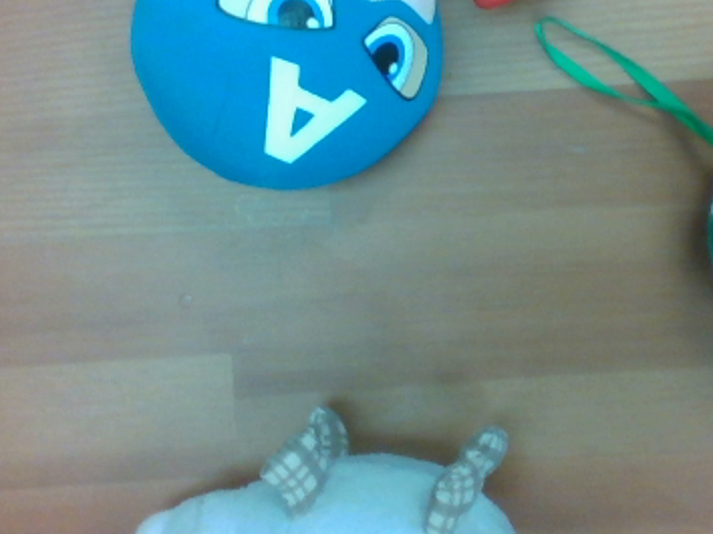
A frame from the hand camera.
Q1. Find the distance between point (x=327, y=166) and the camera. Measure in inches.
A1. 15

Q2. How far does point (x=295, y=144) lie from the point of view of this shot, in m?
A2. 0.36

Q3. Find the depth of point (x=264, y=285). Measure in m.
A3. 0.43

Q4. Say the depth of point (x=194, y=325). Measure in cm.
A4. 43

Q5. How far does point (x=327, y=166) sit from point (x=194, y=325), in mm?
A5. 90

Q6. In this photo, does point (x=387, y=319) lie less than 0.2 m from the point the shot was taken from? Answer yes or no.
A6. No

